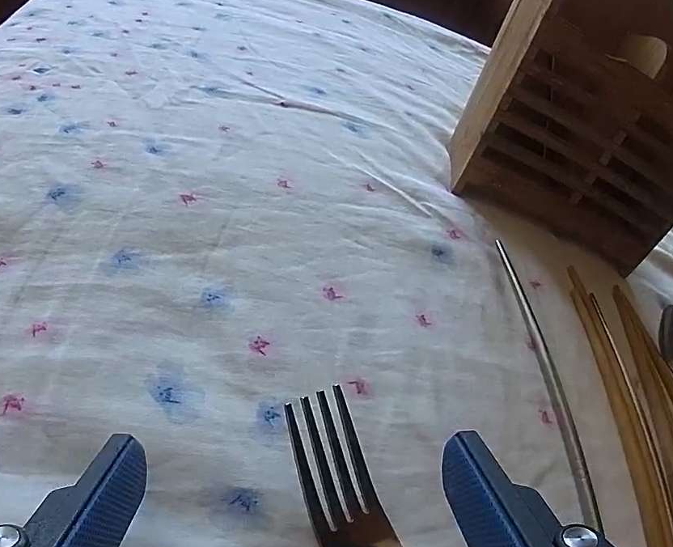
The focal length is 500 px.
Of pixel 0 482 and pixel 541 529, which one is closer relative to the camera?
pixel 541 529

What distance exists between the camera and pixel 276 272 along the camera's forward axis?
187 mm

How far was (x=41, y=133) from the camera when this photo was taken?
195 mm

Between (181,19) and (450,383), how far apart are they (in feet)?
1.044

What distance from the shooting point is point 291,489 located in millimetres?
132

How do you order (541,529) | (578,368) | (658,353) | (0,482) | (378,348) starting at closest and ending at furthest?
(541,529) < (0,482) < (378,348) < (578,368) < (658,353)

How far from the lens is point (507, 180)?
0.886 feet

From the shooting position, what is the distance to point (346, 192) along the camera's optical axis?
0.778ft

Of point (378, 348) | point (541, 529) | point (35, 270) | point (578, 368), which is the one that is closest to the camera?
point (541, 529)

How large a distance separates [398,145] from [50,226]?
200 millimetres

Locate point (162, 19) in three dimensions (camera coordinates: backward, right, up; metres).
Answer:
(-0.323, -0.124, 0.193)

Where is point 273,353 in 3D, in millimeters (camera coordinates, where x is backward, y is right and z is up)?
(-162, -21, -26)

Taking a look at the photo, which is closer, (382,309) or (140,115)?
(382,309)

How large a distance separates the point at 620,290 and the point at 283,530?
10.27 inches

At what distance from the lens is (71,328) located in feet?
0.461

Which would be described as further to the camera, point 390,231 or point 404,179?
point 404,179

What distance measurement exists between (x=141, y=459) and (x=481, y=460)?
0.259ft

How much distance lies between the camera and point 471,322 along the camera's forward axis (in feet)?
0.682

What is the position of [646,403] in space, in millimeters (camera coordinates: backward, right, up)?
(-221, 166, -64)

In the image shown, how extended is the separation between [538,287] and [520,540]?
0.621ft

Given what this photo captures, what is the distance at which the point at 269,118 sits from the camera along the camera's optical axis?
0.859ft

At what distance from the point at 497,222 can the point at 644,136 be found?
0.335 ft

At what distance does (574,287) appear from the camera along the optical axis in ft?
0.855
